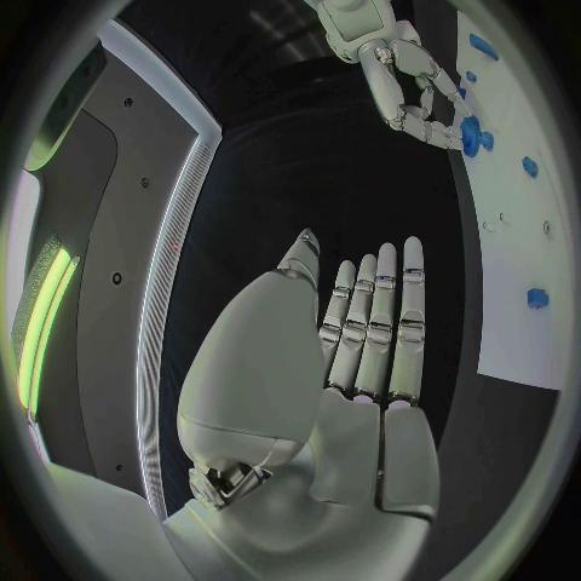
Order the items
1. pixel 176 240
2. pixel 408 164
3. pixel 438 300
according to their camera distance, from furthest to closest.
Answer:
pixel 176 240
pixel 408 164
pixel 438 300

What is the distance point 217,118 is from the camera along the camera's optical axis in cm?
126.2

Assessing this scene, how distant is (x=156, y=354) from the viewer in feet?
3.122

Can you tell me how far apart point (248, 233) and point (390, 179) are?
2.480 ft

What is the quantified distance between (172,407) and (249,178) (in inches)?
54.12

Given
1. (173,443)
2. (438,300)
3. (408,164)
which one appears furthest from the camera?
(173,443)

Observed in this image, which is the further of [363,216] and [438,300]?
[363,216]

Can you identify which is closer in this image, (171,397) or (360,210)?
(360,210)

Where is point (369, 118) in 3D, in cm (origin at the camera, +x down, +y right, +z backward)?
(-84.9, 46.5, -73.8)

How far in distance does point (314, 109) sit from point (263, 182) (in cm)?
62.7

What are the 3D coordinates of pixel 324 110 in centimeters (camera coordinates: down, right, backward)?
(-101.5, 21.9, -88.9)

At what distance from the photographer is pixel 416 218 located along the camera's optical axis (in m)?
0.549

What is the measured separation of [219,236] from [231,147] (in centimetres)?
82.1

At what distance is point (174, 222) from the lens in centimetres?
108.1

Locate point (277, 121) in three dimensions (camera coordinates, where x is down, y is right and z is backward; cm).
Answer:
(-107.9, -12.8, -105.3)

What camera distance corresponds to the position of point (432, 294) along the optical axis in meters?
0.470

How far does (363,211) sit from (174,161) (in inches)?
59.18

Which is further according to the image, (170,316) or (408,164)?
(170,316)

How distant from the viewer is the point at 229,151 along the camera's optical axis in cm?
122.1

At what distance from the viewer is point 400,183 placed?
60.4 centimetres

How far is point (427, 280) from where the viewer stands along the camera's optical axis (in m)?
0.490

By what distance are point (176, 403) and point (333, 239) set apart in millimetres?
1245

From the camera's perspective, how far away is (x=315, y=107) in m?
0.936
